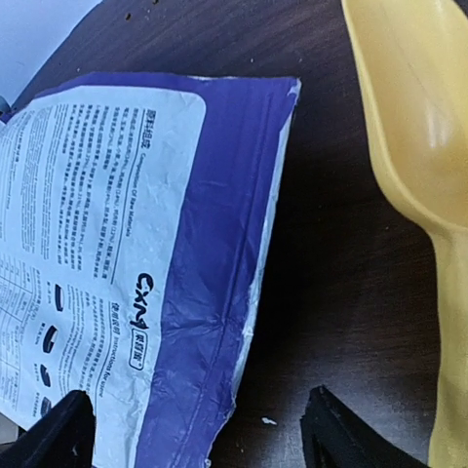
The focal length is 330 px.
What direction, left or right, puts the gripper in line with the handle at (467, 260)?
Easy: right.
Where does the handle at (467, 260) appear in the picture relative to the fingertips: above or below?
In the picture, the handle at (467, 260) is above the fingertips.
